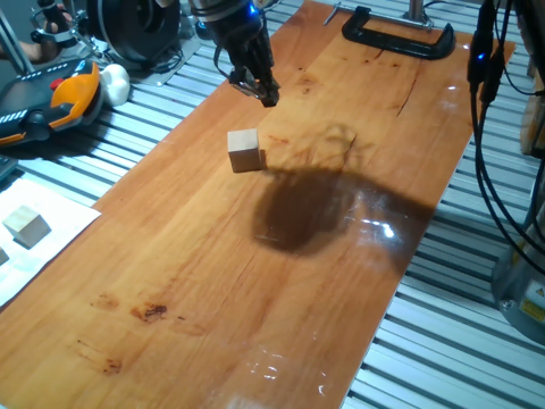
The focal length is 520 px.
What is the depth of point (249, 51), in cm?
76.4
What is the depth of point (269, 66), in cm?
83.1
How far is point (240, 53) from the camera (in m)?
0.746
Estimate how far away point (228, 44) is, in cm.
73.4
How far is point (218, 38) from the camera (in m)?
0.730
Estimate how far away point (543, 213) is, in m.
0.695
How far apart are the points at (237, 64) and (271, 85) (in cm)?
9.3
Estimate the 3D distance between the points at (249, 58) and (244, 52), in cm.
1.3
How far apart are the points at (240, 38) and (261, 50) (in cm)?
6.8
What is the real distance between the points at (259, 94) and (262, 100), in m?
0.012
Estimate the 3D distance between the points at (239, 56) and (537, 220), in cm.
47.3
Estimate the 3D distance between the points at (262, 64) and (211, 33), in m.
0.100
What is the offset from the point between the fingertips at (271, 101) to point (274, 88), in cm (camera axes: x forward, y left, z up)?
-1.4, -0.5, 1.9
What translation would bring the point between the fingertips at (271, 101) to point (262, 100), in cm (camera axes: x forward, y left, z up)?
-2.4, 1.1, -0.3
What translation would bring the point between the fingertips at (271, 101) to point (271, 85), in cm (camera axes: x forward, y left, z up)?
-1.8, -0.2, 2.2
